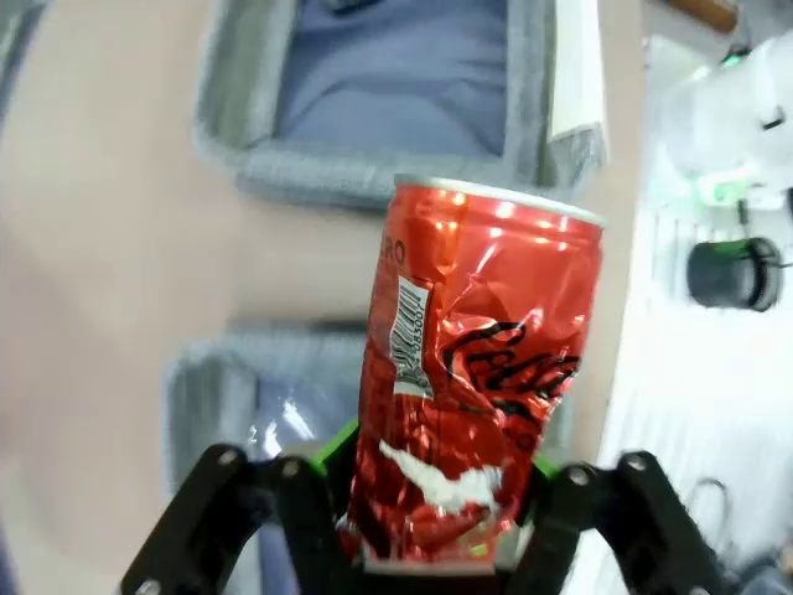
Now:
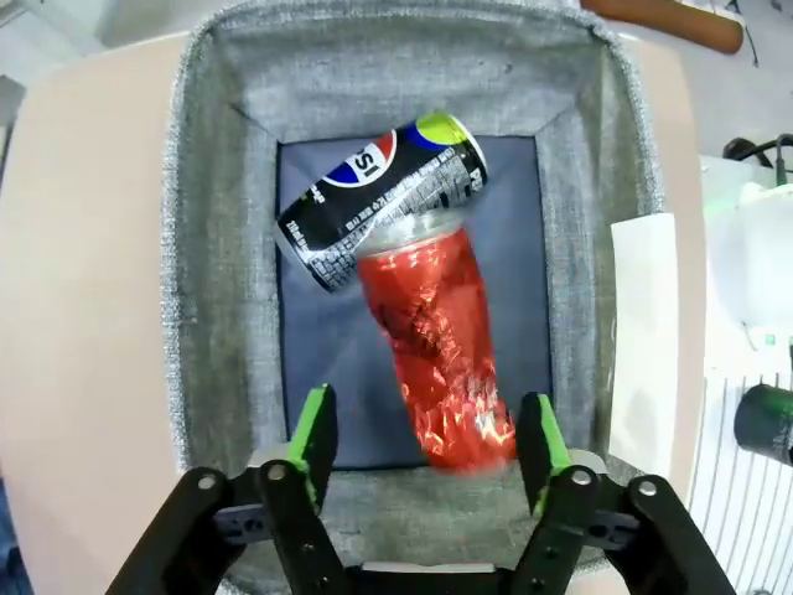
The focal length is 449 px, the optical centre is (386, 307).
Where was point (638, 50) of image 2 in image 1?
out of view
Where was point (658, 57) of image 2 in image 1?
out of view
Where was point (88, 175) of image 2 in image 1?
out of view
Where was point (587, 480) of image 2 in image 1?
on the gripper
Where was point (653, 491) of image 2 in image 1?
on the gripper
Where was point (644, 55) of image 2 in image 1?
out of view
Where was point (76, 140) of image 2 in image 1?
out of view
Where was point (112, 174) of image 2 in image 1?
out of view
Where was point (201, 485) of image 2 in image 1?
on the gripper
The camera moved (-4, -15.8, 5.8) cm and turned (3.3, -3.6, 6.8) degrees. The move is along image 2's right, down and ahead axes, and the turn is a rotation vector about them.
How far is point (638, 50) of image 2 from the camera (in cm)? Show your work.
In image 1: out of view, so can't triangulate
Estimated depth ≈ 29.1 cm
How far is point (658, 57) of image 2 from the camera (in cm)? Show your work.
In image 1: out of view, so can't triangulate
Estimated depth ≈ 29.2 cm
